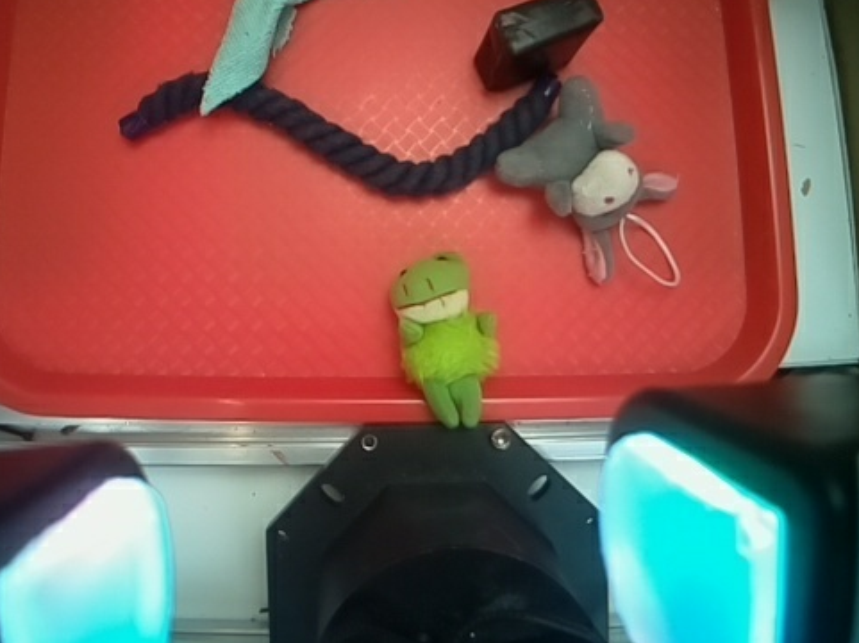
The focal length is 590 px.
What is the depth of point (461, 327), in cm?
25.7
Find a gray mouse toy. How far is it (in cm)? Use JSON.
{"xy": [584, 167], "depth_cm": 26.5}
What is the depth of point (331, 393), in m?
0.277
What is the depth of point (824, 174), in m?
0.305
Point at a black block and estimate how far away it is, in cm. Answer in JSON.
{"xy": [536, 38], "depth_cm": 25.6}
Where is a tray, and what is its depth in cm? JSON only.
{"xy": [29, 288], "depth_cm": 28.7}
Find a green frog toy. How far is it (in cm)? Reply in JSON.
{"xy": [442, 333], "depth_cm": 25.5}
